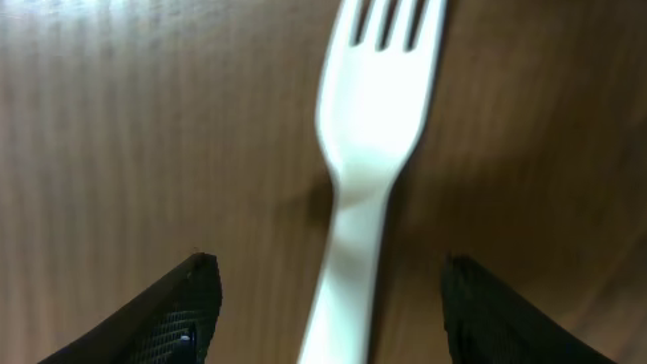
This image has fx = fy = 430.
Is the gripper pointing at the white fork tightly enough, meaning within 0.02 metres? (Y/N)
Answer:
N
How far must the arm move sideways so the gripper is aligned with the white handle @ (x=340, y=315)?
Answer:
right 0.006 metres
The white handle @ (x=340, y=315) relative to the end effector axis, up/down, as seen from the wrist camera?
Answer:
down 0.038 metres
Still short of the white fork after the jaws advance 0.05 metres straight ahead? (Y/N)
Answer:
N
